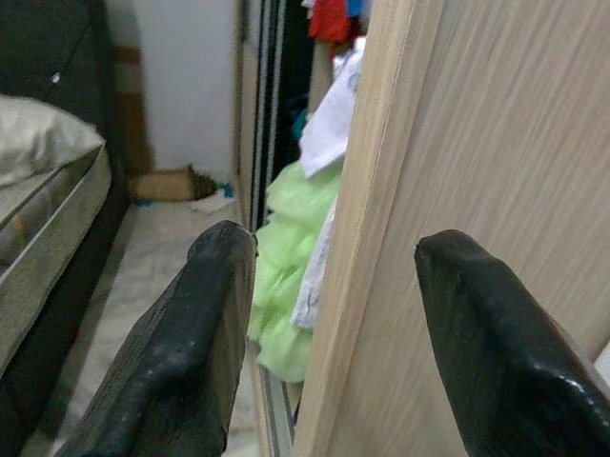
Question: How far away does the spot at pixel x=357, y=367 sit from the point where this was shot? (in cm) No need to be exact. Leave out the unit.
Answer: 29

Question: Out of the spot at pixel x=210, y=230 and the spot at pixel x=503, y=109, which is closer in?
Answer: spot at pixel x=210, y=230

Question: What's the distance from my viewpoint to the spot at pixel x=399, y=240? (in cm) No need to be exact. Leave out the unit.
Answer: 24

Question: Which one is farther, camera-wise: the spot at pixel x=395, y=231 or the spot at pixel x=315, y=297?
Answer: spot at pixel x=315, y=297

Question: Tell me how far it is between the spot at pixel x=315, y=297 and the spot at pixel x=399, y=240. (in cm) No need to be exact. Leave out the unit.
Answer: 40

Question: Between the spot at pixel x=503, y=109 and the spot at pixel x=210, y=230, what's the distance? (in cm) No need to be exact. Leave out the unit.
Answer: 18

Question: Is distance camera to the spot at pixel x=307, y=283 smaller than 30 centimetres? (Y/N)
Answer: N.

